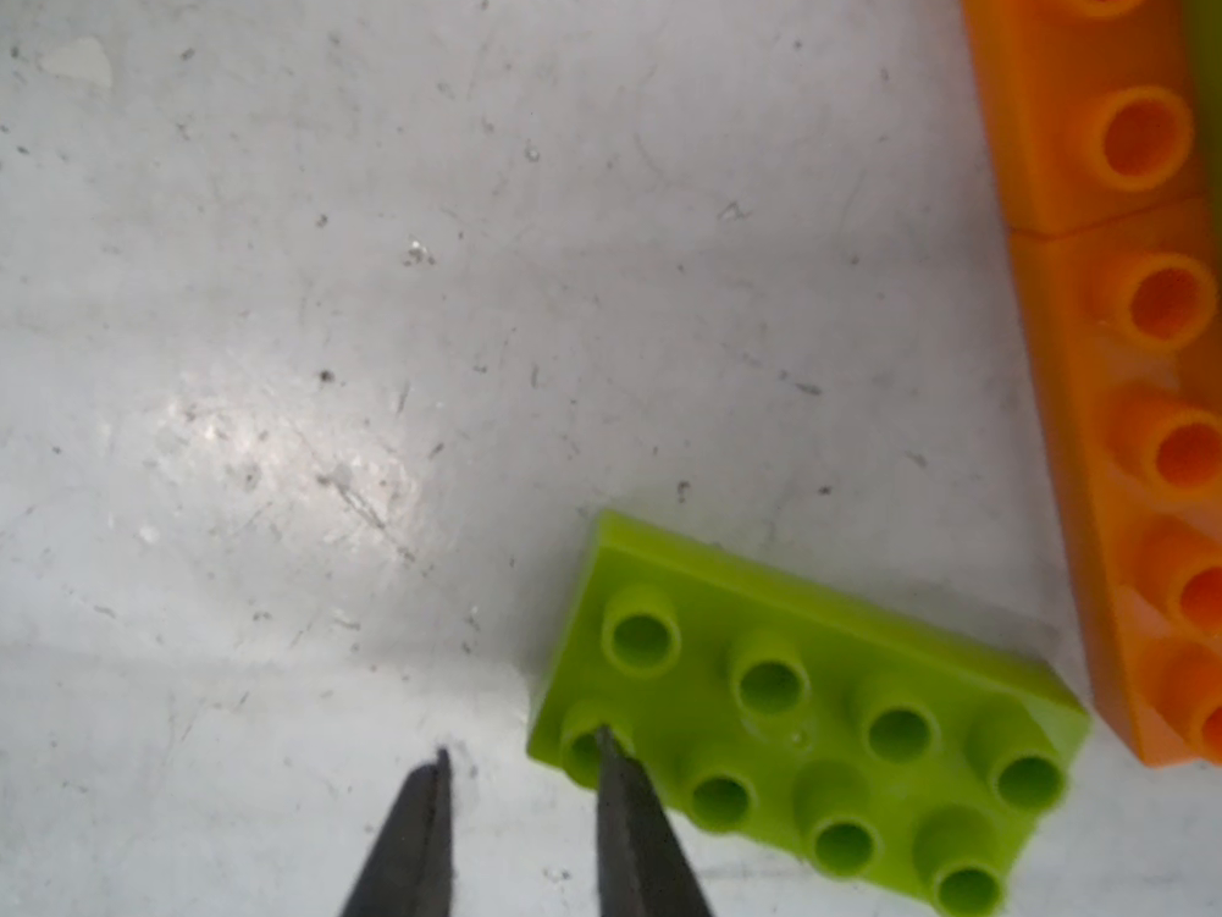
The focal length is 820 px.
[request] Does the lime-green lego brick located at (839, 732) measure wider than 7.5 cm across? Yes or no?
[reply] No.
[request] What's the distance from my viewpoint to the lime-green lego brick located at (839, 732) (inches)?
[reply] 4.0 in.
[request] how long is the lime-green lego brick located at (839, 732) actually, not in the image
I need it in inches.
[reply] 2.4 in.
